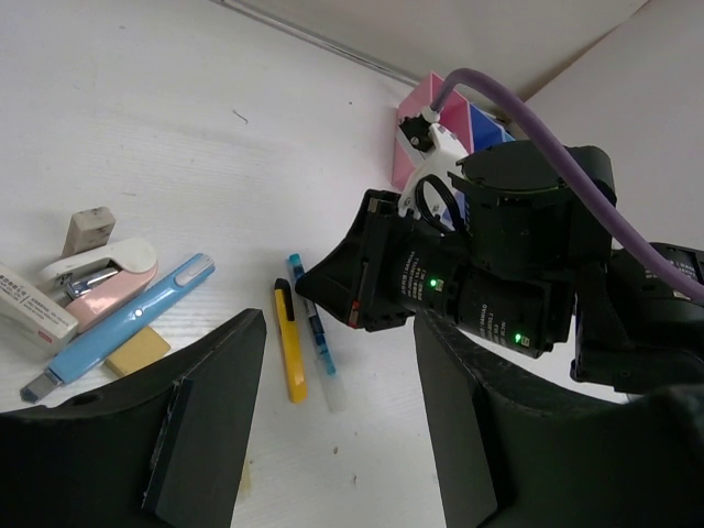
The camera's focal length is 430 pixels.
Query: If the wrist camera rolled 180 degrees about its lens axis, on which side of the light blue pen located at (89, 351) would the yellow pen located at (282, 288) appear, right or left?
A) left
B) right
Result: A)
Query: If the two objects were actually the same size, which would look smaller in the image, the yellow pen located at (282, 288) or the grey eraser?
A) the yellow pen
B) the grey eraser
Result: A)
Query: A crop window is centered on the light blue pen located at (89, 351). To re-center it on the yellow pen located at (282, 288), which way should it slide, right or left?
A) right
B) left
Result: A)
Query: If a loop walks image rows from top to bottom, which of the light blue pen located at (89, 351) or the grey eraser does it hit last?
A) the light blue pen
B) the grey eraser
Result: A)
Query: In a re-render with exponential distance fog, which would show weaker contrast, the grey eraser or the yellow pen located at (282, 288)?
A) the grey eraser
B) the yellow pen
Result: B)
